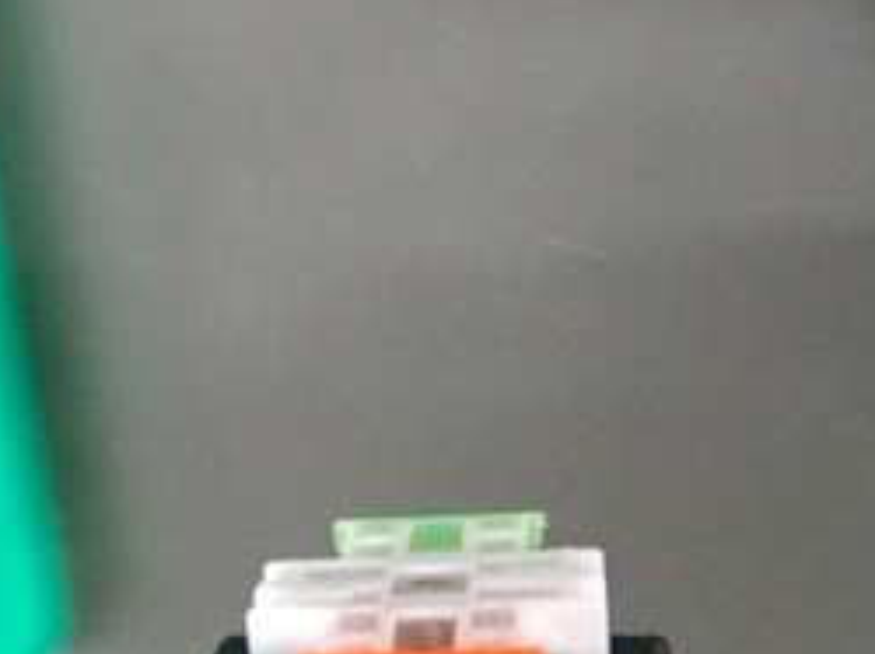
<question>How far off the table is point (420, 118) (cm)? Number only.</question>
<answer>0.0</answer>
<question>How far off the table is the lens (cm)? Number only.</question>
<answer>30.9</answer>
